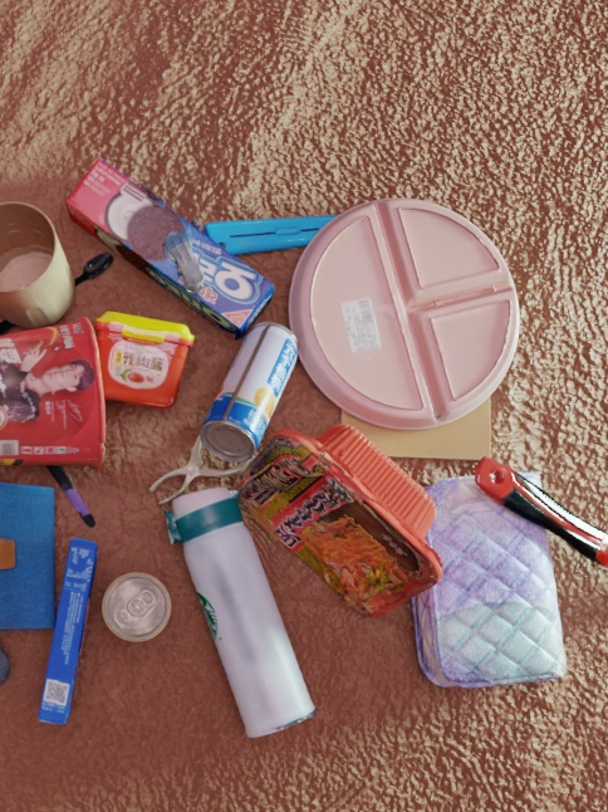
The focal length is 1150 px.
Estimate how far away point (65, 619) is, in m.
1.01
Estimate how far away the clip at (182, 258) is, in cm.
105.1
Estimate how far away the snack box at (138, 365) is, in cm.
106.5
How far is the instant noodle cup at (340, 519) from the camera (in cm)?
102.3
